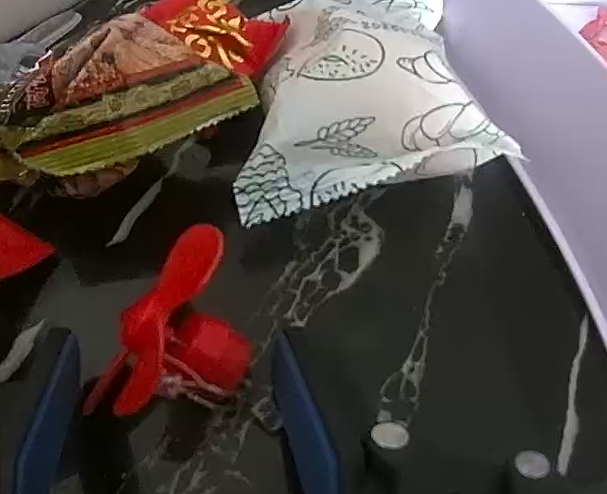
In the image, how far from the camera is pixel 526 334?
141mm

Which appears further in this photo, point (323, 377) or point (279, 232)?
point (279, 232)

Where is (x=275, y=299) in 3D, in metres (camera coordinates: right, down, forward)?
(-0.008, 0.015, 0.144)

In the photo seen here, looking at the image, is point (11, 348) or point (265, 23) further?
point (265, 23)

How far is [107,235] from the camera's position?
0.152m

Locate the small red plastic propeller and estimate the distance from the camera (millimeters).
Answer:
(179,336), 119 millimeters

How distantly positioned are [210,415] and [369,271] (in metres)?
0.062

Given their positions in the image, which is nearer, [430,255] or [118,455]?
[118,455]

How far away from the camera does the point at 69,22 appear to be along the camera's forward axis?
0.183 meters

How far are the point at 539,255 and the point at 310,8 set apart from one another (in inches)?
4.48

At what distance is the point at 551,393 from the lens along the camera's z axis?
0.131 metres

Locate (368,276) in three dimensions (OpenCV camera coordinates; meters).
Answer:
(0.020, 0.009, 0.150)

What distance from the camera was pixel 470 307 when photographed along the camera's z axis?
14.5 centimetres

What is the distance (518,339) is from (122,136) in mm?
129

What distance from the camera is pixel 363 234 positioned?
158mm

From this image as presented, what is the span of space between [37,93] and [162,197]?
0.179ft

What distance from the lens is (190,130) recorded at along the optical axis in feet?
0.442

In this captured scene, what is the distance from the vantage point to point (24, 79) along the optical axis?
0.421ft
